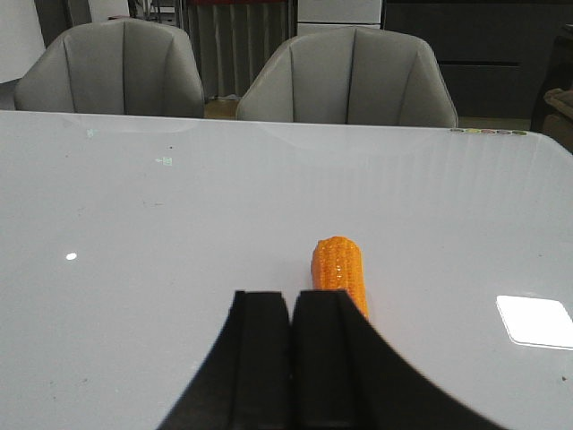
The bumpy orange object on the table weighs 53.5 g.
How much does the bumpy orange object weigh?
The bumpy orange object weighs 53.5 g.
How far away from the viewer does the spot at (83,212) sit? Use centimetres.
55
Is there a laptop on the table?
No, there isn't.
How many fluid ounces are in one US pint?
16 US fluid ounces
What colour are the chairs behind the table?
The chairs are grey.
Say which is nearer to the lens: the spot at (419,170) or the corn at (341,271).
corn at (341,271)
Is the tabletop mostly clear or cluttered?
Mostly clear
